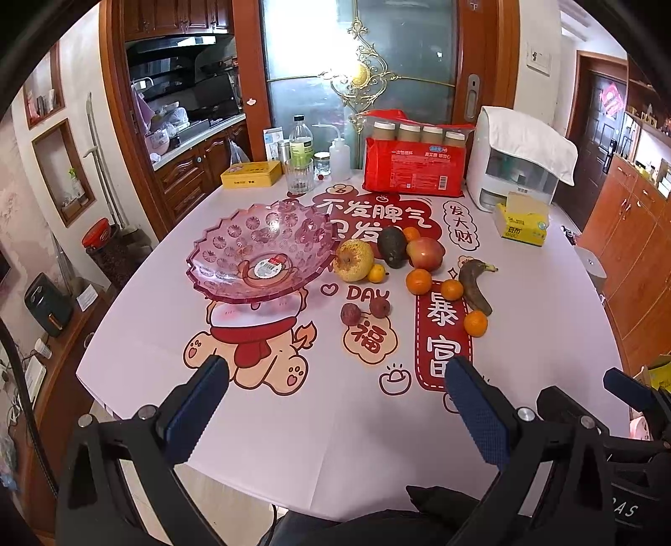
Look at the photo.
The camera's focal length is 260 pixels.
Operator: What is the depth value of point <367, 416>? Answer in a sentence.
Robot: In this image, the depth of point <367, 416> is roughly 30.0 centimeters.
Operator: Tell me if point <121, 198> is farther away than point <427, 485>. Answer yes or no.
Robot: yes
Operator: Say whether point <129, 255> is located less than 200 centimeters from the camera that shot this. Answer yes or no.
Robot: yes
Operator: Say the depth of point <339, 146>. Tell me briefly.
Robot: Looking through the camera, point <339, 146> is about 66.7 centimeters away.
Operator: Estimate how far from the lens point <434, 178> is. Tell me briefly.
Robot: The camera sees point <434, 178> at a depth of 62.7 centimeters.
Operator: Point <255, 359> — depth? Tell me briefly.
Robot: The image puts point <255, 359> at a depth of 35.9 centimeters.
